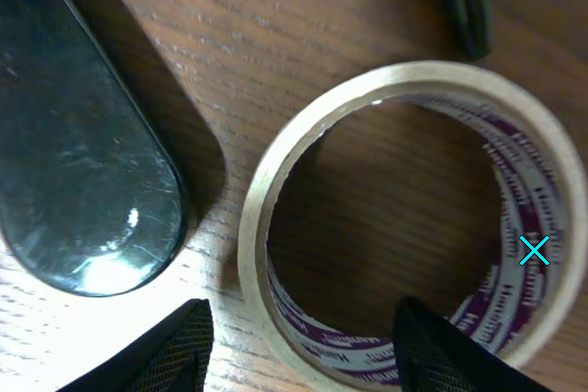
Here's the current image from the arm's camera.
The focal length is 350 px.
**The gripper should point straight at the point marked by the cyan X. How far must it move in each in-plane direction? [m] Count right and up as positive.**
[0.068, 0.014]

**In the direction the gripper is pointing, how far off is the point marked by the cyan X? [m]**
0.014

